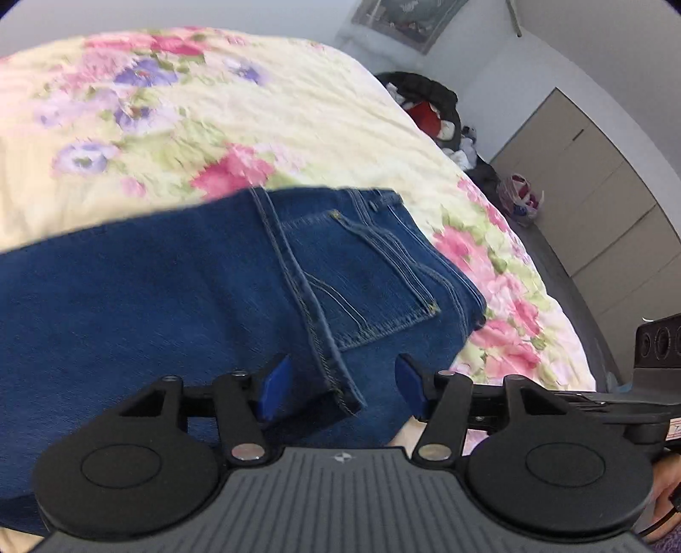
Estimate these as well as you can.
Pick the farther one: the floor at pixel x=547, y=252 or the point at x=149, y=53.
The floor at pixel x=547, y=252 is farther.

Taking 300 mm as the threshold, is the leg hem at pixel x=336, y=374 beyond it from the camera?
no

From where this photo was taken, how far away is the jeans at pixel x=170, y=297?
It's 20.0 cm away.

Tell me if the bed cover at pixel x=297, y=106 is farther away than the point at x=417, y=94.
no

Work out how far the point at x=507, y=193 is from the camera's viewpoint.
Roughly 225.1 cm.

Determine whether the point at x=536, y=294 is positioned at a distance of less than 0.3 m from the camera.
no

